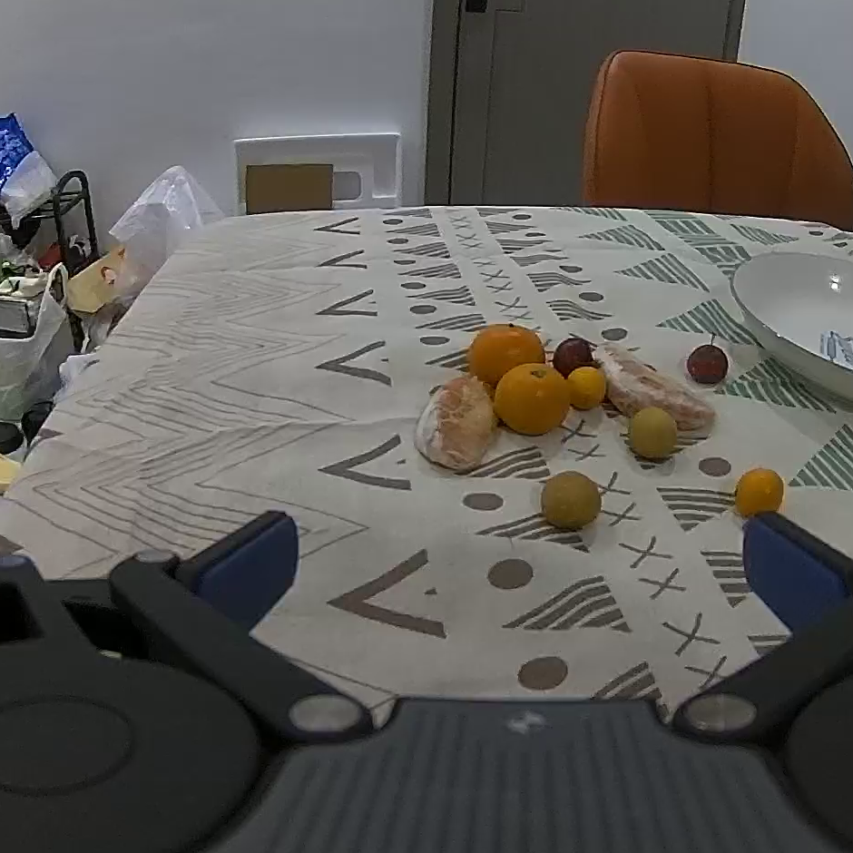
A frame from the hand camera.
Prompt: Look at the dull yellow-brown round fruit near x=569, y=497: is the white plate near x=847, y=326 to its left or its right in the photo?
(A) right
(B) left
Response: (A) right

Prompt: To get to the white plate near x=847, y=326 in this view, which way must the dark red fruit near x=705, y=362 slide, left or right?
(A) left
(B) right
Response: (B) right

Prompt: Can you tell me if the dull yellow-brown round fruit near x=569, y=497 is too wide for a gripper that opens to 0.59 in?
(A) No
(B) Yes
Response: (B) Yes

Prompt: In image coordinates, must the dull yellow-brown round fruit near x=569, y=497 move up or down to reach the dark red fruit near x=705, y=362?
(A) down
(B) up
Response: (B) up

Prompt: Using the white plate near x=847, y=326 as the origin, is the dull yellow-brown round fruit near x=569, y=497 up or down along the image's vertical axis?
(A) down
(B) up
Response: (A) down

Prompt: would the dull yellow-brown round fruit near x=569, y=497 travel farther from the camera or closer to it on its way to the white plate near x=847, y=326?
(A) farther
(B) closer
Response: (A) farther

